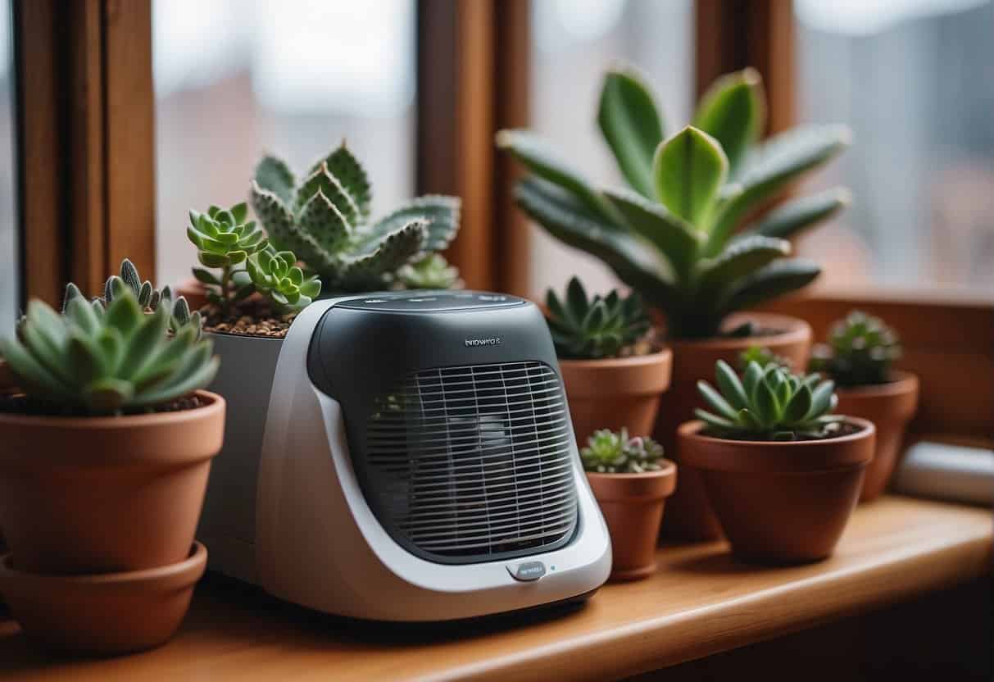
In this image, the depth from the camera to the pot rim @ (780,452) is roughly 125 centimetres.
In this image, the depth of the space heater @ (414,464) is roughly 110 centimetres.
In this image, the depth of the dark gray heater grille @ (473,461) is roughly 112 centimetres.
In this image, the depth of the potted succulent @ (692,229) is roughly 140 centimetres.
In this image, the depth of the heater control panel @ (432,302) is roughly 118 centimetres.
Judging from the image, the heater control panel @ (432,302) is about 14 centimetres long.
